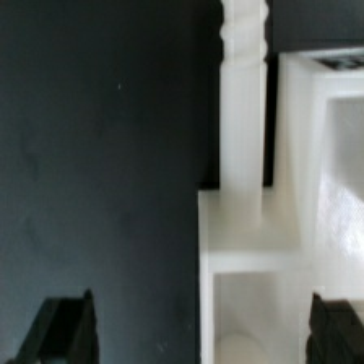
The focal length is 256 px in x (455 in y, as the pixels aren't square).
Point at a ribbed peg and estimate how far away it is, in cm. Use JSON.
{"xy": [241, 81], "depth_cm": 8.0}
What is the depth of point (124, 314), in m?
0.123
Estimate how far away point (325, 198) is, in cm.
10.9
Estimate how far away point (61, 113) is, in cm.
10.4
